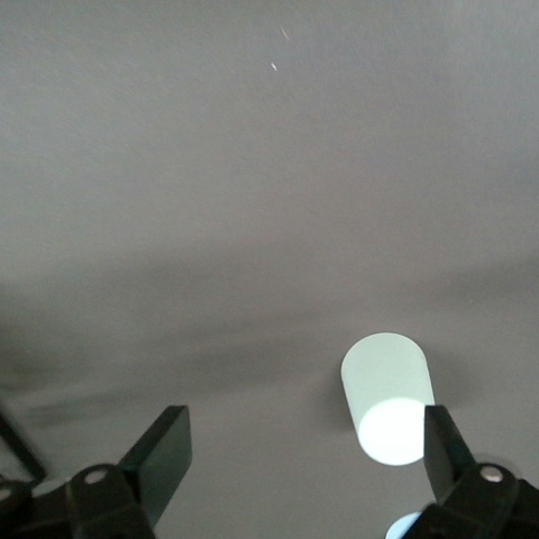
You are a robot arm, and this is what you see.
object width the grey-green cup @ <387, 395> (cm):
6.3
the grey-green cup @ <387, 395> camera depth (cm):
29.3
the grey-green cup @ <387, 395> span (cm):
10.3
